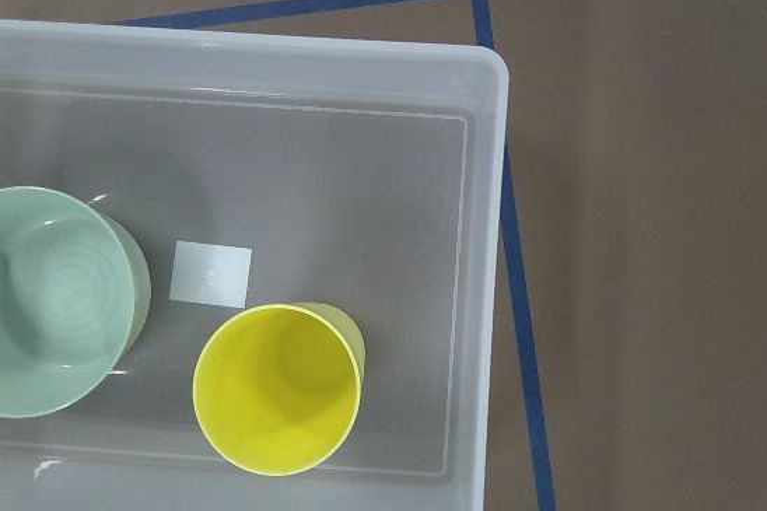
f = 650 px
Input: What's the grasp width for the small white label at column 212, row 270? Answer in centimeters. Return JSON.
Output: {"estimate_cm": 4.6}
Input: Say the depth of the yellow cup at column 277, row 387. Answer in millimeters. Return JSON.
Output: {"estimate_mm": 365}
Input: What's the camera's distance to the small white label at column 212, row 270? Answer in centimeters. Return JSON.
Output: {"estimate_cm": 38.7}
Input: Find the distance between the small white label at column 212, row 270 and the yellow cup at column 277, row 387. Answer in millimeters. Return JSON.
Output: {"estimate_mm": 80}
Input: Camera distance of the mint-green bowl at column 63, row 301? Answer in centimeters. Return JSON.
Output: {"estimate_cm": 38.4}
